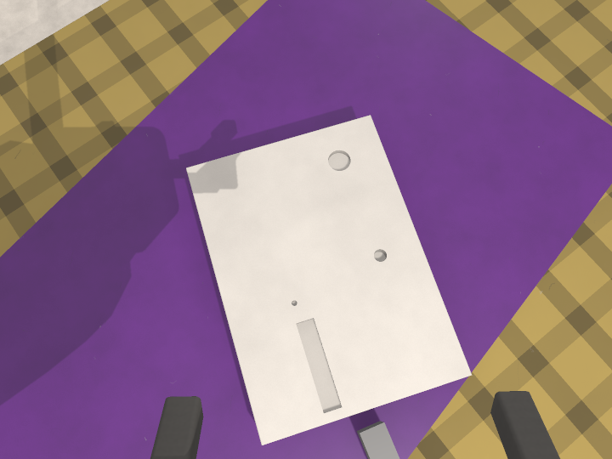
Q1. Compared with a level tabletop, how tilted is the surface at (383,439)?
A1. 0°.

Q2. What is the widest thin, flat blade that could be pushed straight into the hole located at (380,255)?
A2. 0.010 m.

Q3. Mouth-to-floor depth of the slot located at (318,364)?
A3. 0.004 m.

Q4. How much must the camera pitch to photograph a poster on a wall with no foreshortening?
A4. 73°.

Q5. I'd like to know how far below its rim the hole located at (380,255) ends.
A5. 0.008 m.

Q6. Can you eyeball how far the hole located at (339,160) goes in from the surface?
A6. 0.005 m.

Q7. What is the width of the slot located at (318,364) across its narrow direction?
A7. 0.014 m.

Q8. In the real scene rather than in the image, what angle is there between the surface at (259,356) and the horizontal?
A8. 0°.

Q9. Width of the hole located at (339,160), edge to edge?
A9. 0.018 m.

